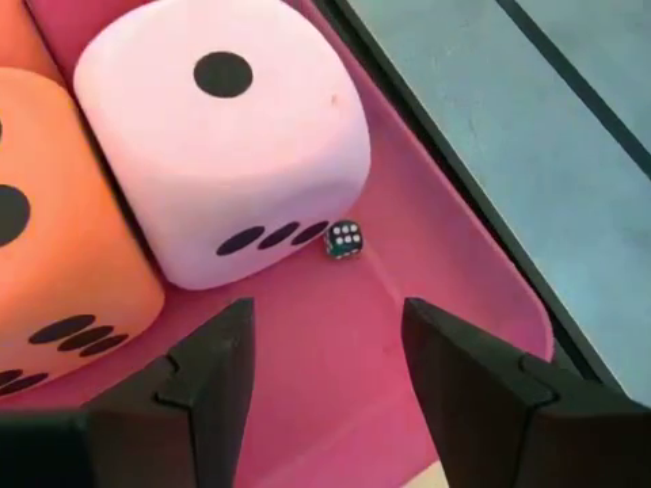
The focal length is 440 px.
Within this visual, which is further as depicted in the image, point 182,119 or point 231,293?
point 231,293

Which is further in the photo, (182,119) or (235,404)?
(182,119)

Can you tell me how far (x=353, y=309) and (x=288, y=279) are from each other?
3.2cm

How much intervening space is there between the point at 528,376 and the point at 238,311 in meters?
0.06

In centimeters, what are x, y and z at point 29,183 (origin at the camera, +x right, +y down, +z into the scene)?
(-8.0, -1.6, 11.2)

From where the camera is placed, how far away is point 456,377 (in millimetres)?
81

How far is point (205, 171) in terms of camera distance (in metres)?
0.12

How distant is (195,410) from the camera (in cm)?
6.0

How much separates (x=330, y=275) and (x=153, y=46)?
0.12 metres

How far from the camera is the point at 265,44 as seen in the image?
137 millimetres

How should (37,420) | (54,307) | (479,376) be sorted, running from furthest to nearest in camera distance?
(54,307), (479,376), (37,420)

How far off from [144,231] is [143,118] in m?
0.03

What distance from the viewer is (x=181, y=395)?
0.06 m

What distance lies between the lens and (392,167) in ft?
0.73

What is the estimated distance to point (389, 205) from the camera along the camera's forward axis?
0.22 m

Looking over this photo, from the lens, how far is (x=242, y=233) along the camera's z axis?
14.2 centimetres

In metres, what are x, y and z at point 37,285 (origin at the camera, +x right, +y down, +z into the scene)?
(-0.076, 0.011, 0.110)

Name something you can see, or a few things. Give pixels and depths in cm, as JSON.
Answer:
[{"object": "pink die", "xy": [221, 136], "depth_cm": 12.4}, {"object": "tiny dark die", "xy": [343, 240], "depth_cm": 19.8}]
